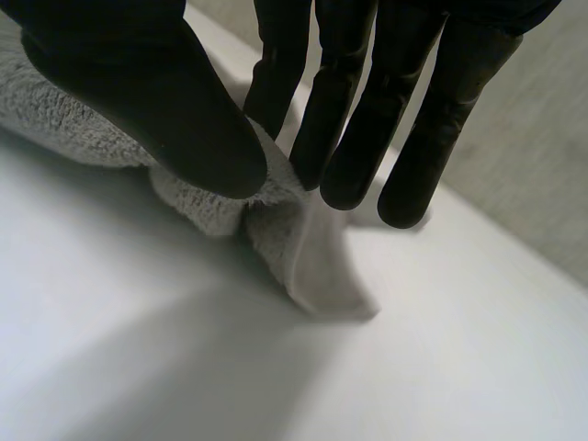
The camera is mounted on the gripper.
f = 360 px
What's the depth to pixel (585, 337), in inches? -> 17.4 inches, roughly.
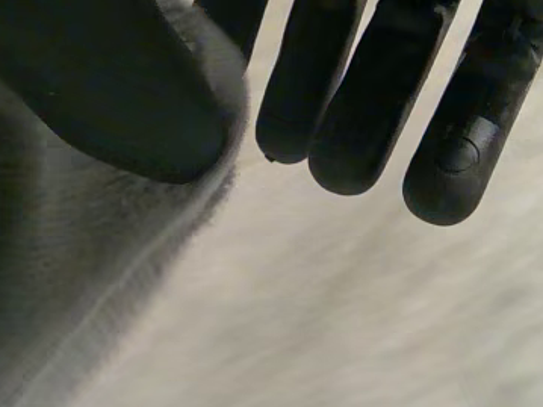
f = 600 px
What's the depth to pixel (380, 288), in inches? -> 22.8 inches, roughly.
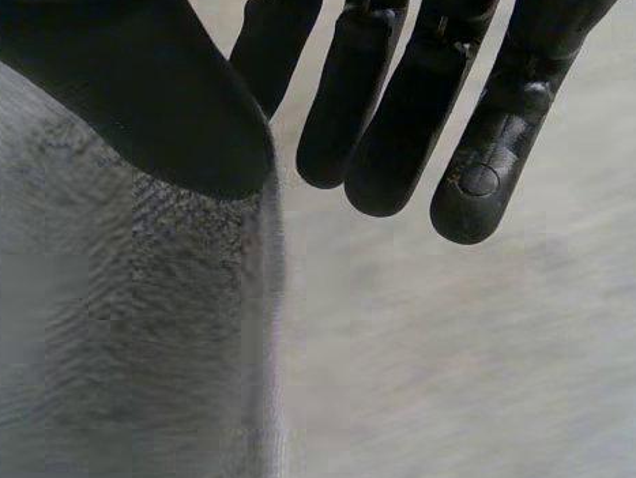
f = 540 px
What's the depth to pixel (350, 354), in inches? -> 23.0 inches, roughly.
